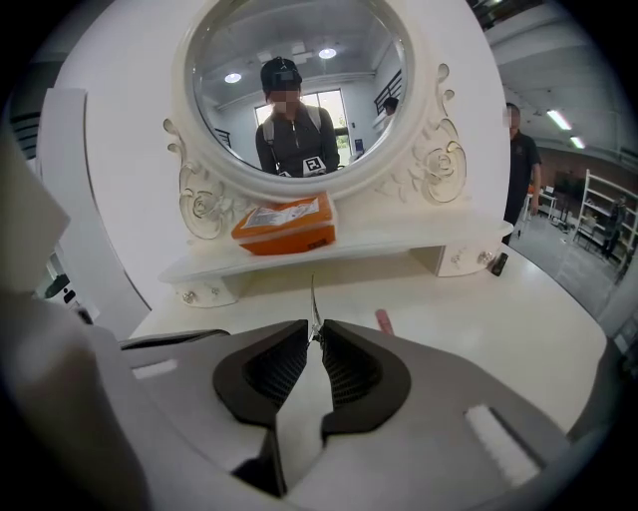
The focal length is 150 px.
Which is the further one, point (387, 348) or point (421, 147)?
point (421, 147)

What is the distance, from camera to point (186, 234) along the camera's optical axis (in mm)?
312

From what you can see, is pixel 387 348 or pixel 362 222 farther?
pixel 362 222

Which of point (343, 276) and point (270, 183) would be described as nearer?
point (270, 183)

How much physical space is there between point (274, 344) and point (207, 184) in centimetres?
33.9

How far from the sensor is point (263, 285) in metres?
0.306

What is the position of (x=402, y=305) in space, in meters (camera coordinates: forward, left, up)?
(0.202, -0.128, -0.083)

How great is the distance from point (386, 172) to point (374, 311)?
239 mm

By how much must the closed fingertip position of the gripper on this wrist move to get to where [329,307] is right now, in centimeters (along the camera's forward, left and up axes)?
(12.3, -2.6, -3.8)

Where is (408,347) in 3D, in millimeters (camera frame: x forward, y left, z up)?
(60, -45, -48)

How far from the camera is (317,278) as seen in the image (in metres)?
0.299

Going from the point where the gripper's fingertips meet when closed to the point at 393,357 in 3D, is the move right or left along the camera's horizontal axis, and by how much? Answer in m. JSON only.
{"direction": "right", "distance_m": 0.040}

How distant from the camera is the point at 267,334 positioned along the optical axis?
0.259 ft

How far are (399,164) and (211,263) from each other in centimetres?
39.5

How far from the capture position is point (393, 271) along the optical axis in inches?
10.72

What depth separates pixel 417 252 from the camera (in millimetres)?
285

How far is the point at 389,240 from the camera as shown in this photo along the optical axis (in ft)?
0.649

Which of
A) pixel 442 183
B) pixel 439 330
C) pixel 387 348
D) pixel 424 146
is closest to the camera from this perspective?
pixel 387 348

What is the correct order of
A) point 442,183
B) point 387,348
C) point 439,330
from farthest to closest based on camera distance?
point 442,183
point 439,330
point 387,348

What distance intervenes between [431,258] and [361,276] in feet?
0.452

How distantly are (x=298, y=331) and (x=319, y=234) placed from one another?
0.131 metres

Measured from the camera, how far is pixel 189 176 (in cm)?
24.7

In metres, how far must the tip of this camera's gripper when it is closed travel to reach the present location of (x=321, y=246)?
0.121

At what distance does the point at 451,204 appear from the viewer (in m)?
0.261

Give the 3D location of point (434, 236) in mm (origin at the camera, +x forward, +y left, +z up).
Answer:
(187, -170, 22)

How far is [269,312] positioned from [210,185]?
28.2cm

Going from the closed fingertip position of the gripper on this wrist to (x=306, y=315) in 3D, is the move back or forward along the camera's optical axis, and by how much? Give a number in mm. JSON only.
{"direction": "forward", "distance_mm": 117}
